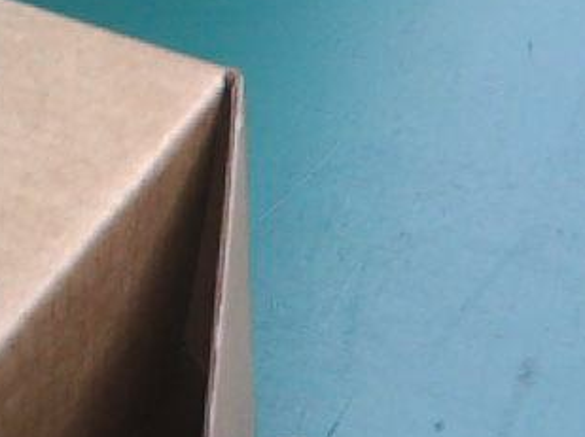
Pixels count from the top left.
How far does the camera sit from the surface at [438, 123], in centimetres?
The camera is 38.4 cm from the surface at [438, 123].
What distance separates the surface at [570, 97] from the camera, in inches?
The depth is 15.3 in.
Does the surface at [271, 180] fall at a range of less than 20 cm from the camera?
No.
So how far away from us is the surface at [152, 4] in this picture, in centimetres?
I'd say 41.6 cm.
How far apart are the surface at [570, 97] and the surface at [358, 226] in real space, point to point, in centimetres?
10.3 cm
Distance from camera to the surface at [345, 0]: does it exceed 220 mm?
Yes.
